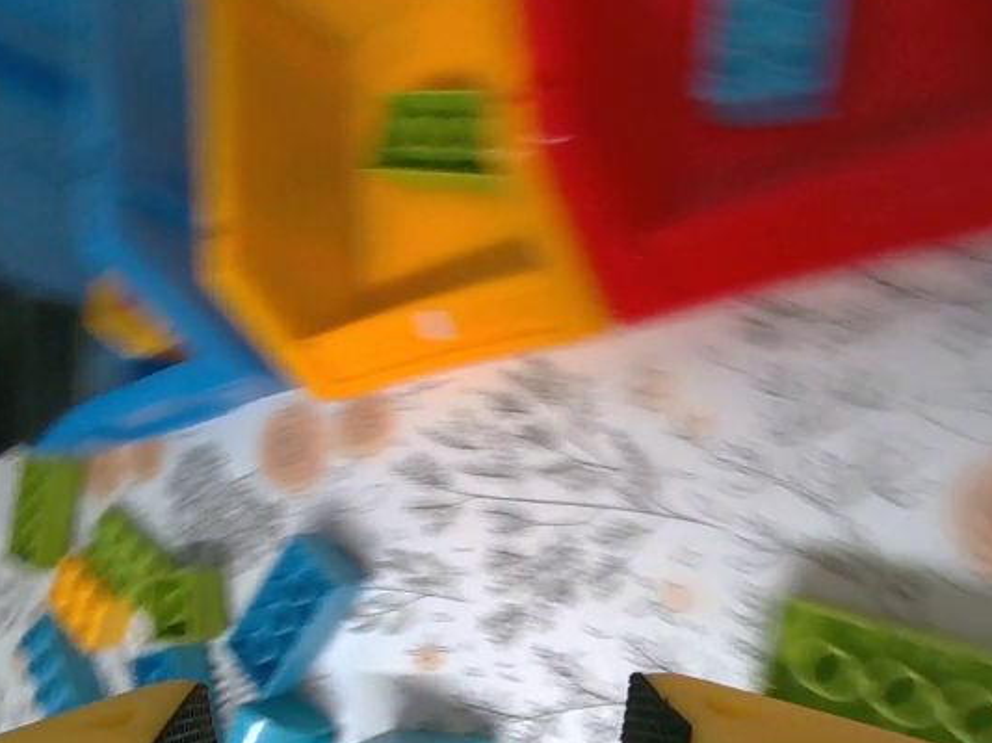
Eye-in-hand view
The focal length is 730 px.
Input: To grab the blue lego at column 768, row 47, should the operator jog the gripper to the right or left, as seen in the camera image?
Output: right
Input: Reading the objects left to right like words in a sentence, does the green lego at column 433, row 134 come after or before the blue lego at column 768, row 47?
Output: before
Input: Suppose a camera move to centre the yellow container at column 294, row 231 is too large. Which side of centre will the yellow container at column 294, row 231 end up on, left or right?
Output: right
